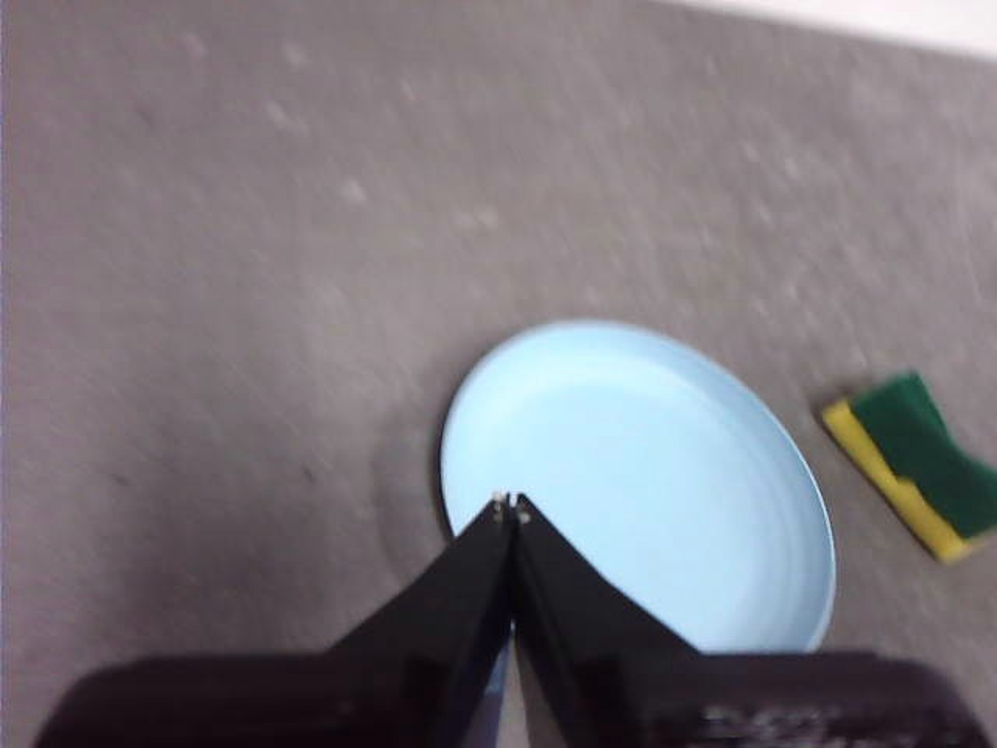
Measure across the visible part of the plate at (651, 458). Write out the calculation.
Physical size ≈ 20.6 cm
Opposite edges: (460, 386), (834, 564)
Size in pixels = √((834 − 460)² + (564 − 386)²) = 414 px
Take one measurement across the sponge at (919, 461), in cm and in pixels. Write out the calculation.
Physical size ≈ 4.9 cm
Opposite edges: (882, 492), (951, 436)
Size in pixels = √((951 − 882)² + (492 − 436)²) = 89 px
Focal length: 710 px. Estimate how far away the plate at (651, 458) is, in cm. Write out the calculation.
Depth = focal length × physical size / size in pixels = 710 × 20.6 / 414 = 35.3 cm
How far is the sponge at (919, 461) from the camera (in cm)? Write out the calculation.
Depth = focal length × physical size / size in pixels = 710 × 4.9 / 89 = 39.1 cm
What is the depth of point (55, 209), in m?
0.362
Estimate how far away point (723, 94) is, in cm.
65.7
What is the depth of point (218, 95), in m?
0.450
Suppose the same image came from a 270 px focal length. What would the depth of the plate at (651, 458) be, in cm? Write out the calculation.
Depth = focal length × physical size / size in pixels = 270 × 20.6 / 414 = 13.4 cm
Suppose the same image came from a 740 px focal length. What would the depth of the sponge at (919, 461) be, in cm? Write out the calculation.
Depth = focal length × physical size / size in pixels = 740 × 4.9 / 89 = 40.7 cm
